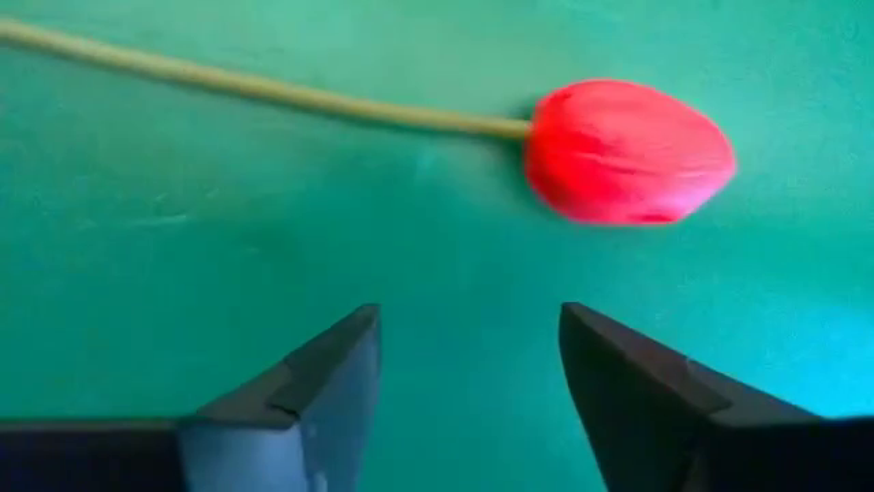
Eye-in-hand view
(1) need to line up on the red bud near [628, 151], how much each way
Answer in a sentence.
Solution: In the plane normal to the approach direction, the tool must move to align with the red bud near [628, 151] by 1.5 in right and 1.5 in up.
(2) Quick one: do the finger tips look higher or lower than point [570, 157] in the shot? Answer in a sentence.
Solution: The finger tips are lower in the shot.
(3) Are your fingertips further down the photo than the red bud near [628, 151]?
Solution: Yes.
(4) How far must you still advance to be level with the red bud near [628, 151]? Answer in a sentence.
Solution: Measured along the approach axis, the fingertips are short of the red bud near [628, 151] by 0.7 in.
